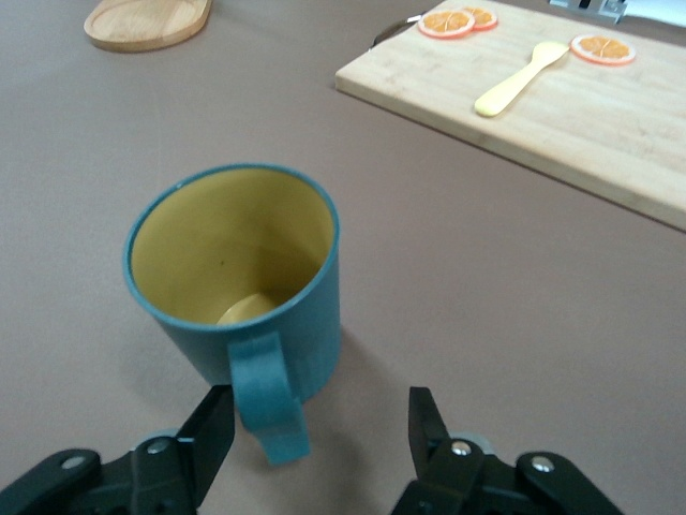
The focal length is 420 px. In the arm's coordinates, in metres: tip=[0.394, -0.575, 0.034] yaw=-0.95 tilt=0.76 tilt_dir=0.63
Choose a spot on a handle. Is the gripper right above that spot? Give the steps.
Handle: pixel (268, 413)
Where the gripper would land: (327, 449)
Gap right in the picture ≈ -0.014 m
Gap up in the picture ≈ -0.007 m (measured parallel to the ground, though from here the point appears above the landing spot)
Picture right, in the arm's axes = (cos(yaw), sin(yaw)) = (cos(-0.95), sin(-0.95)) = (0.582, -0.813)
Picture up, in the arm's axes = (-sin(yaw), cos(yaw)) = (0.813, 0.582)
Move = gap right × picture right + gap up × picture up = -0.014 × (0.582, -0.813) + (-0.007) × (0.813, 0.582) = (-0.014, 0.007) m
Goal = tip + move = (0.394, -0.575) + (-0.014, 0.007) = (0.380, -0.568) m
Distance to move = √((-0.014)² + 0.007²) = 0.016 m
Lined up (within 0.02 m)? 0.016 < 0.02, so yes
